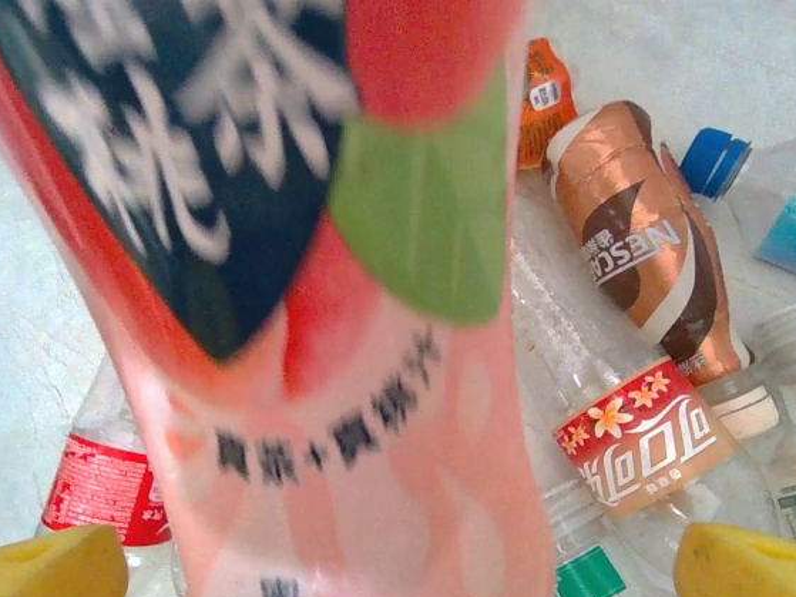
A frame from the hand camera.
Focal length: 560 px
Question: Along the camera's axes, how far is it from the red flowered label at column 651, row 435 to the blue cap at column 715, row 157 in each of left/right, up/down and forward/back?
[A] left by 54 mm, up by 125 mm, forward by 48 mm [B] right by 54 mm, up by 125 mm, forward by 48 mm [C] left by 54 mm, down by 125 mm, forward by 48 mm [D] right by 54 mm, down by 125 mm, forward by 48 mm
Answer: B

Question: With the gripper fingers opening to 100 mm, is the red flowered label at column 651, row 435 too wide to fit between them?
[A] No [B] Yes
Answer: A

